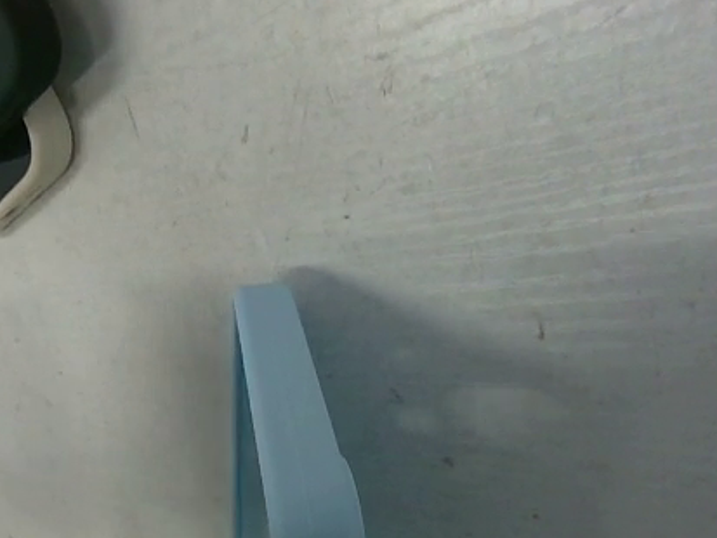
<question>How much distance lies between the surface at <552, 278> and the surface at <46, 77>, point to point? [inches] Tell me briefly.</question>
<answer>A string stretched from the surface at <552, 278> to the surface at <46, 77> would measure 4.4 inches.</answer>
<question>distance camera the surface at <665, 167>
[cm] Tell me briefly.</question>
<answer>The range from the camera to the surface at <665, 167> is 9.8 centimetres.</answer>
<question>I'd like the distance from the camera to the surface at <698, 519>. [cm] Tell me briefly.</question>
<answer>From where the picture was taken, the surface at <698, 519> is about 13.2 centimetres away.</answer>
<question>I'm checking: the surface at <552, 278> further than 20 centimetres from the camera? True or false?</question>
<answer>False</answer>
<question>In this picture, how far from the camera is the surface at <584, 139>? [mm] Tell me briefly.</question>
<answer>The distance from the camera to the surface at <584, 139> is 102 millimetres.</answer>
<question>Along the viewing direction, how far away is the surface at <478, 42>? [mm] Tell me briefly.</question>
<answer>From the lens, the surface at <478, 42> is about 102 millimetres away.</answer>
